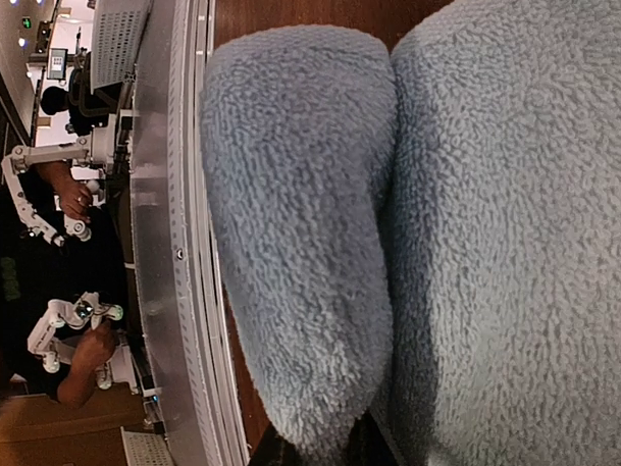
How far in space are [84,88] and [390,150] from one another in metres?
2.408

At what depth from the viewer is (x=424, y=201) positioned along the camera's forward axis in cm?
7.3

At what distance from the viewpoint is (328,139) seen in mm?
66

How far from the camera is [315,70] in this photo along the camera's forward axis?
66mm

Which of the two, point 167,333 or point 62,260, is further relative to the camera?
point 62,260

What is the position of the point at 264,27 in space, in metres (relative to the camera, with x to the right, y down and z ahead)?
(-0.024, -0.107, 0.157)

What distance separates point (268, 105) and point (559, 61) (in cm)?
5.6

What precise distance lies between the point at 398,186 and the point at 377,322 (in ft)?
0.103

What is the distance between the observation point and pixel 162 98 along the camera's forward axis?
0.353m

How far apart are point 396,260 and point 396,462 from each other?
4.6 cm

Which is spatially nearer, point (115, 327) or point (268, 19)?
point (268, 19)

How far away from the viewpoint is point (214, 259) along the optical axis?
0.748ft

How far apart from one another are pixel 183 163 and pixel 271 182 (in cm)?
23.8

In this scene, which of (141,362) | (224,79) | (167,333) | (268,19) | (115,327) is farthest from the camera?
(115,327)

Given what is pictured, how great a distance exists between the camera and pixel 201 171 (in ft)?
0.792

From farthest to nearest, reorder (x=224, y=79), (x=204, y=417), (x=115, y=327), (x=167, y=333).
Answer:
(x=115, y=327)
(x=167, y=333)
(x=204, y=417)
(x=224, y=79)

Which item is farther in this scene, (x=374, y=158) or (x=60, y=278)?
(x=60, y=278)

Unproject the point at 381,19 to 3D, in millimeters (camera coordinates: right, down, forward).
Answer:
(23, -68, 95)

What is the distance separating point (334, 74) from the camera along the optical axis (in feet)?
0.219

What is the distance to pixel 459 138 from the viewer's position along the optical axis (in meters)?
0.065

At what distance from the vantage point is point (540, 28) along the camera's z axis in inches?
1.83

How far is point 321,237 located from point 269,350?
1.04 inches

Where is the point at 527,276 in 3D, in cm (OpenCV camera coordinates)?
(4.1, 0.8, 5.6)
